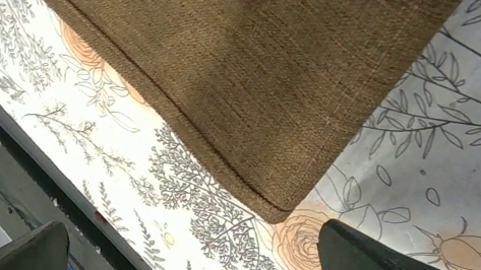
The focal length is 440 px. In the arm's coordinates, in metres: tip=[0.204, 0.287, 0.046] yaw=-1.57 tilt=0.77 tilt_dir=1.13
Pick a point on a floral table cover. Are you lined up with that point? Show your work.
Floral table cover: pixel (474, 176)
Going straight down, the gripper lands at: (255, 183)
Offset right in the picture ≈ 0.068 m
Offset up in the picture ≈ 0.029 m
Picture right, in the arm's axes = (cos(yaw), sin(yaw)) = (cos(-1.57), sin(-1.57)) = (0.001, -1.000)
Picture up, in the arm's axes = (-sin(yaw), cos(yaw)) = (1.000, 0.001)
Move = offset right × picture right + offset up × picture up = 0.068 × (0.001, -1.000) + 0.029 × (1.000, 0.001) = (0.029, -0.068) m
Goal = tip + move = (0.204, 0.287) + (0.029, -0.068) = (0.233, 0.219) m
Distance to move = √(0.029² + (-0.068)²) = 0.074 m
Lined up (within 0.02 m)? 0.074 ≥ 0.02, so no
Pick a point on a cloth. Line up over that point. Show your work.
Cloth: pixel (264, 25)
Going straight down, the gripper lands at: (255, 183)
Offset right in the picture ≈ -0.001 m
Offset up in the picture ≈ 0.060 m
Picture right, in the arm's axes = (cos(yaw), sin(yaw)) = (cos(-1.57), sin(-1.57)) = (0.001, -1.000)
Picture up, in the arm's axes = (-sin(yaw), cos(yaw)) = (1.000, 0.001)
Move = offset right × picture right + offset up × picture up = -0.001 × (0.001, -1.000) + 0.060 × (1.000, 0.001) = (0.060, 0.001) m
Goal = tip + move = (0.204, 0.287) + (0.060, 0.001) = (0.264, 0.288) m
Distance to move = √(0.060² + 0.001²) = 0.060 m
Already lined up (within 0.02 m)? 0.060 ≥ 0.02, so no
